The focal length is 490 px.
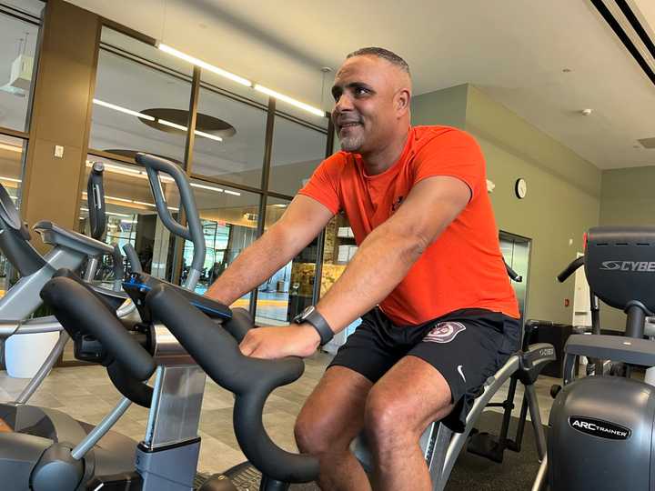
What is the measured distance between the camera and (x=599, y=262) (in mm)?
1542

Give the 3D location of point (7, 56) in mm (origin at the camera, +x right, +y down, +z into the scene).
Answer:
(-3158, -1864, 4848)

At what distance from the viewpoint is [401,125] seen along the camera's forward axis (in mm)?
1363

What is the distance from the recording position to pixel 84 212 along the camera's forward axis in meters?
5.17

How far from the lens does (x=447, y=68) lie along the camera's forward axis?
18.9ft

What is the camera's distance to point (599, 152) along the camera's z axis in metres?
8.59

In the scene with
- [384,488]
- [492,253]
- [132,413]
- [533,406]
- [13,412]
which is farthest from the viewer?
[132,413]

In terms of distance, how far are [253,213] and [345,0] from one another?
3.20 metres

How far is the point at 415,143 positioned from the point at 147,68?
17.0 feet

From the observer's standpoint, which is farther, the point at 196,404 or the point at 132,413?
the point at 132,413

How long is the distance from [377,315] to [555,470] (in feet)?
2.04

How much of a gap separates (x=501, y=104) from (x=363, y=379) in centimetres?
629

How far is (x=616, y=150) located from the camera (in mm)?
8398

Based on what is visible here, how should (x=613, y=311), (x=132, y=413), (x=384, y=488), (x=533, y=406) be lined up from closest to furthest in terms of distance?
(x=384, y=488) < (x=533, y=406) < (x=132, y=413) < (x=613, y=311)

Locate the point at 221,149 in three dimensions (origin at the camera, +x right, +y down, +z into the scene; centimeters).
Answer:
(-143, -129, 661)

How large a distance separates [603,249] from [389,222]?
86cm

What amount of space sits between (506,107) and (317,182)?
237 inches

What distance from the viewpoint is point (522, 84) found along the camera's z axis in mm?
6027

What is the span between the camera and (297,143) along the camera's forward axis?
7.54 metres

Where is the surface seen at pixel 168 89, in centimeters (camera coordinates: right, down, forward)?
(-192, -188, 593)

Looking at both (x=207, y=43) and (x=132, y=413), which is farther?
(x=207, y=43)

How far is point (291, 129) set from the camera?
7367 millimetres

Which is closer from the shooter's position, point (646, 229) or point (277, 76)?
point (646, 229)
